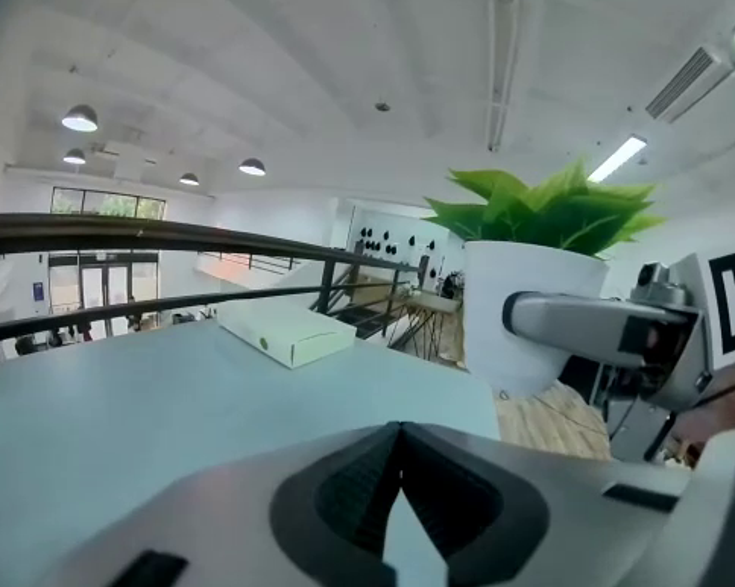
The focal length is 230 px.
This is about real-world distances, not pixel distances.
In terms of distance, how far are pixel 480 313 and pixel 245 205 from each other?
22.058 ft

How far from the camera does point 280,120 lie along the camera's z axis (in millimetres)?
3996

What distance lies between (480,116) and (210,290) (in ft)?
22.872

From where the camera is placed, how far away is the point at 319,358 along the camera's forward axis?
51.8 centimetres

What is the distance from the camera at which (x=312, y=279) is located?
355.3 centimetres

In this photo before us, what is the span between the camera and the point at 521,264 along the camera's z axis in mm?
115

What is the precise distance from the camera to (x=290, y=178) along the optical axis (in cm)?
486.2

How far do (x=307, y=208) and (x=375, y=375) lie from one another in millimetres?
5107

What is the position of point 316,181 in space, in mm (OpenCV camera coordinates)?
(-1112, -2398, 4659)

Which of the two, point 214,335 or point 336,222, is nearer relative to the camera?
point 214,335

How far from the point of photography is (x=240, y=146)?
4946 millimetres

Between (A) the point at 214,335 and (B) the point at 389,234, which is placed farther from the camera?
(B) the point at 389,234

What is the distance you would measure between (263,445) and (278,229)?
18.676ft

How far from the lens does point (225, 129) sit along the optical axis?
425.1cm

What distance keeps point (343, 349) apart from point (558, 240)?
0.553m

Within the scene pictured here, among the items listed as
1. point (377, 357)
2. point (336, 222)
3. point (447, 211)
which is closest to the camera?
point (447, 211)

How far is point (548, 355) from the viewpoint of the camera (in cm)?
11.8

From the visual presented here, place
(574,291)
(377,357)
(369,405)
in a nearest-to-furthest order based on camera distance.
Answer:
1. (574,291)
2. (369,405)
3. (377,357)

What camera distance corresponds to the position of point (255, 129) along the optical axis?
14.258 ft

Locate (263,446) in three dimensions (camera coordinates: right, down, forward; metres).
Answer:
(-0.136, 0.189, 0.244)

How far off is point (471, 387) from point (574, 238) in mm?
502

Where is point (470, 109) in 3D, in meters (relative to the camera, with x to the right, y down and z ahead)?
(1.459, -2.837, 2.764)

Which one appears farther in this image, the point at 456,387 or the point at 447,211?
the point at 456,387
